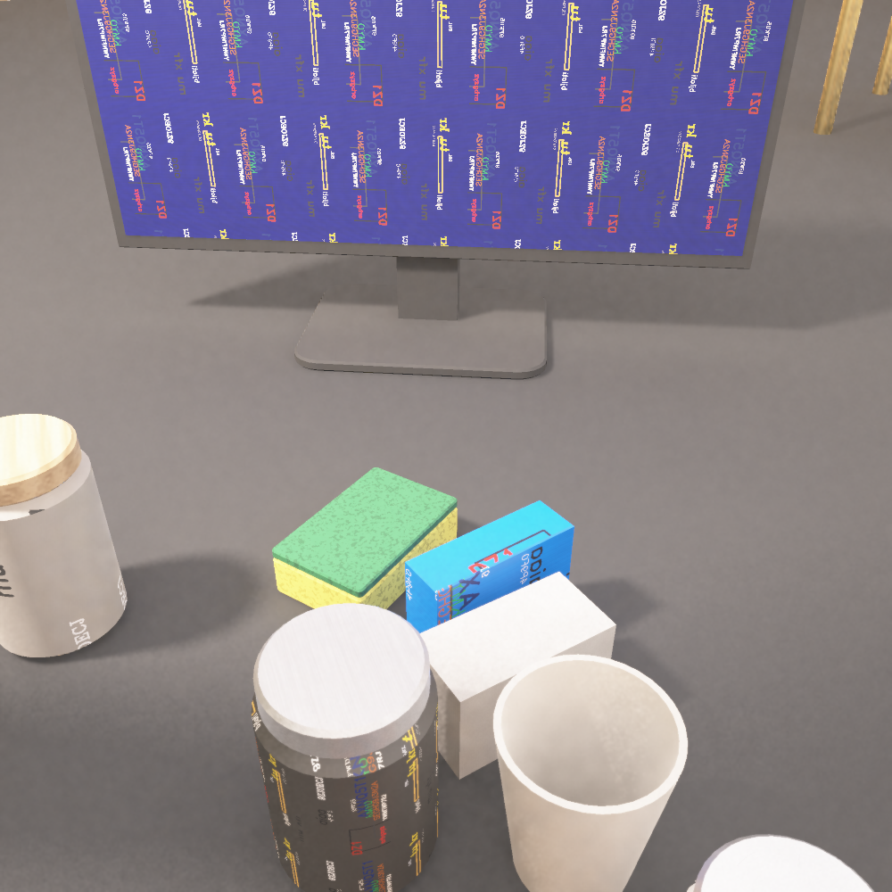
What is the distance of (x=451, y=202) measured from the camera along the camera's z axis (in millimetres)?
727

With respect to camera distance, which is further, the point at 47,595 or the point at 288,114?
the point at 288,114

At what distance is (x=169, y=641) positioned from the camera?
1.566 feet

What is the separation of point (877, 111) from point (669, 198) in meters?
1.10

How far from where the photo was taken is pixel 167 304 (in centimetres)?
85.1

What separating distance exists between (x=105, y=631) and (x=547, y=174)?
482 millimetres

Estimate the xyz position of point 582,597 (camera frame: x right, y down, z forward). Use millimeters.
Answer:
(68, 75, 429)

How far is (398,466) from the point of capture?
2.032 ft

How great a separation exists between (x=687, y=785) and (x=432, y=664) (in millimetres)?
133

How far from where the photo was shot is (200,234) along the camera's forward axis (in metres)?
0.76

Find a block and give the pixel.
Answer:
(499, 653)

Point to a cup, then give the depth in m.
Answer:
[586,759], 0.378 m

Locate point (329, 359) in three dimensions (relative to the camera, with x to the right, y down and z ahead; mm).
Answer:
(-99, -73, 733)

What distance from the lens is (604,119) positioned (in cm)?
67.9

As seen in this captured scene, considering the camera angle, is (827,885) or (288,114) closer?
(827,885)

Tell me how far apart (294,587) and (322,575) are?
0.03 metres

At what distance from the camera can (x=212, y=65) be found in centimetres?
68.4

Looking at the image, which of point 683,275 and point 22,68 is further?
point 22,68

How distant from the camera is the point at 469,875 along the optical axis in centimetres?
36.6
